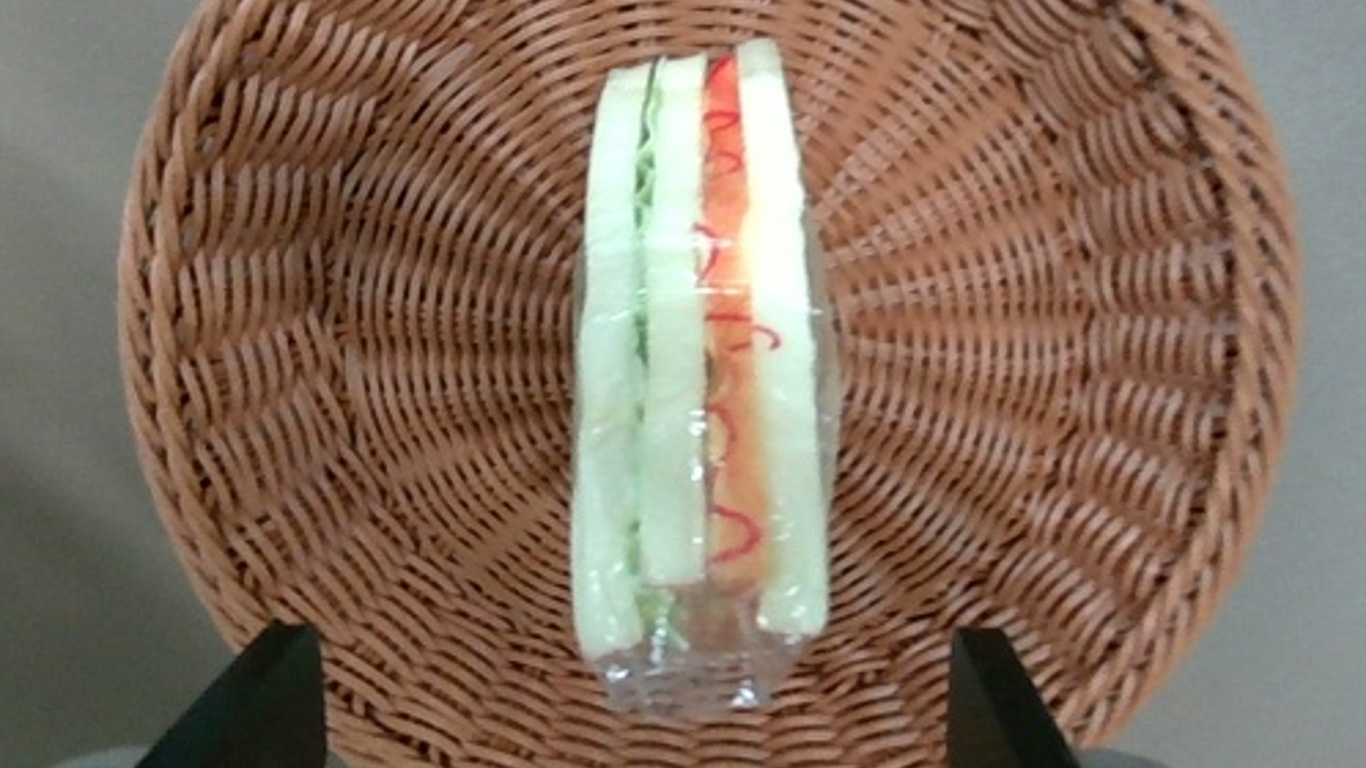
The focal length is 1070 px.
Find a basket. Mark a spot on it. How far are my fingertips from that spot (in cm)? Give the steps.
Where the fingertips would meet: pixel (644, 643), depth ≈ 16.3 cm
Basket: pixel (336, 179), depth ≈ 29.7 cm
Ahead = object depth - fingertip depth = 29.7 - 16.3 = 13.4 cm
Right of the fingertips ≈ -9.6 cm
Down from the fingertips ≈ -8.7 cm
Straight-line distance = sqrt(ahead^2 + right^2 + down^2) = sqrt(13.4^2 + (-9.6)^2 + (-8.7)^2) = 18.6 cm
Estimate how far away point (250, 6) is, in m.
0.25
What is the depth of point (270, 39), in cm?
25.7
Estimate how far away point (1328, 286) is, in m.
0.31
